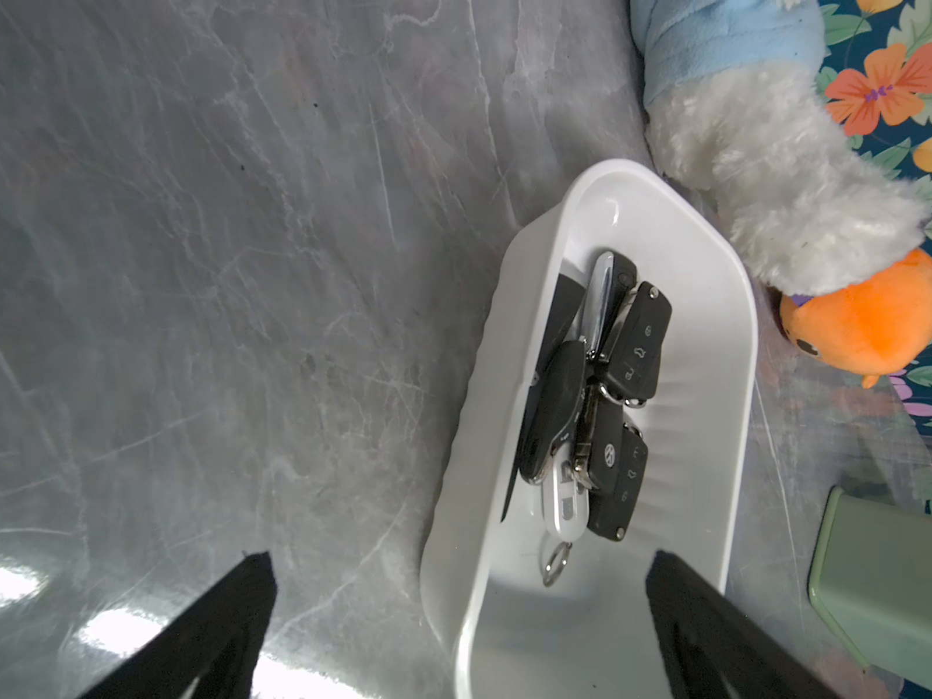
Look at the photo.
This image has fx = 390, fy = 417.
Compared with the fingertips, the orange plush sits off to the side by 31.9 centimeters to the right.
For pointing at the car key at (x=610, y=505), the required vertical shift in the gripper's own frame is down.
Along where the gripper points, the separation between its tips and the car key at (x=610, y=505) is 11.0 centimeters.
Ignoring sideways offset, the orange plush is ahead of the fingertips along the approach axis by 22.4 centimeters.
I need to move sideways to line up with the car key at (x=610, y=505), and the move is 8.5 centimeters to the right.
